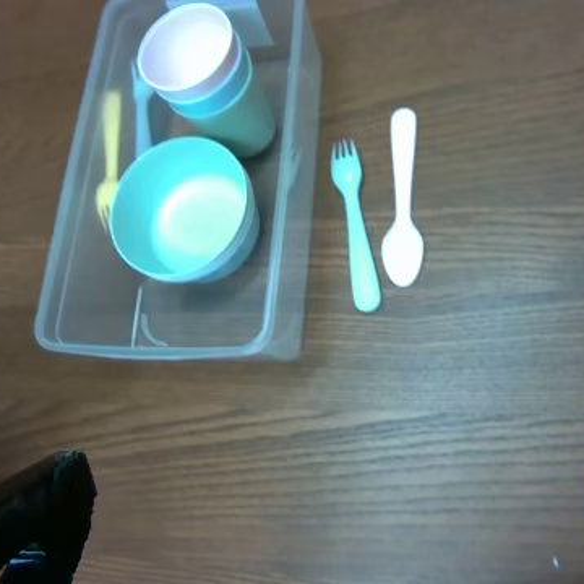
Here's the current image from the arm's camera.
finger alignment to the pink cup (meters):
left 0.111; up 0.069
the blue bowl @ x=185, y=218 forward separation from the jaw tips along the gripper's axis (meters):
0.381
gripper advance needed to reach the pink cup (meters):
0.357
axial distance tip to the white spoon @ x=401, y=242 (meters):
0.331
